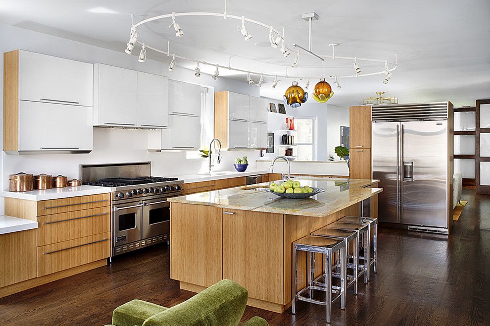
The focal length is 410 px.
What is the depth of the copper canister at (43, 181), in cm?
434.8
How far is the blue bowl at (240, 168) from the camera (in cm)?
729.7
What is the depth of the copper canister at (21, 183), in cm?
415.2
